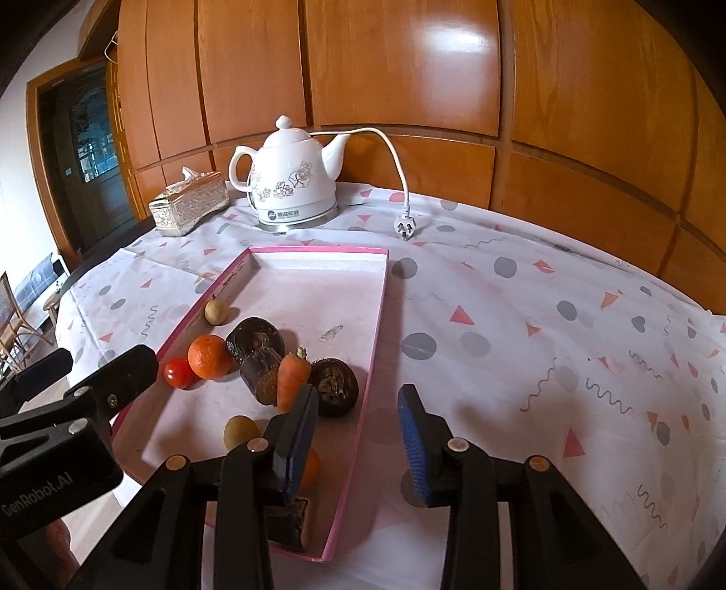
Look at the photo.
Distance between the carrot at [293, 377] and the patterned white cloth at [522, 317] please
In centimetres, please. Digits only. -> 24.4
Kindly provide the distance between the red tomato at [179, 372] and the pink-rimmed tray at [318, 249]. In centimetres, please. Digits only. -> 20.6
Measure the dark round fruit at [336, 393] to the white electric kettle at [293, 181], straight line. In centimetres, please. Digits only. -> 34.0
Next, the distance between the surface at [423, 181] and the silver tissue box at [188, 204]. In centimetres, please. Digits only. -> 48.0
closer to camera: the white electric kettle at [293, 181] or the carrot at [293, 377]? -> carrot
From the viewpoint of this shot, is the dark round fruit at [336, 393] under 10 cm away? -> No.
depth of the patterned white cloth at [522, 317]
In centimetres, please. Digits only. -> 26.6
